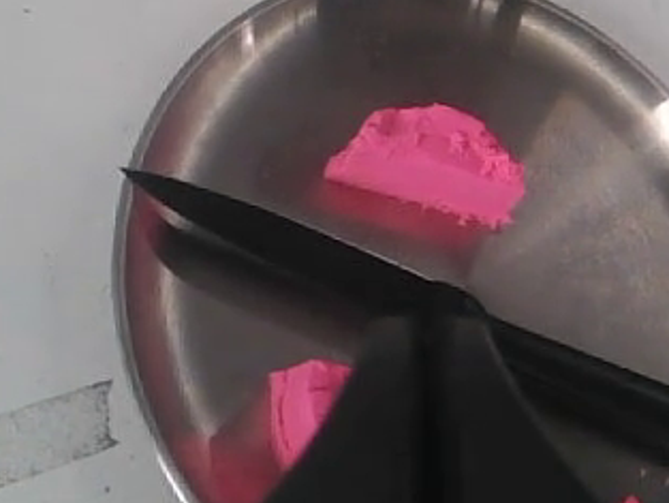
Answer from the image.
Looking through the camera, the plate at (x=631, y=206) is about 42.9 cm away.
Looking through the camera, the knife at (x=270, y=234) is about 37.4 cm away.
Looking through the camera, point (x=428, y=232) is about 39.8 cm away.
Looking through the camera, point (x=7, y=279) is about 35.9 cm away.
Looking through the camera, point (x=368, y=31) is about 42.1 cm away.
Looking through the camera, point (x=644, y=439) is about 38.9 cm away.
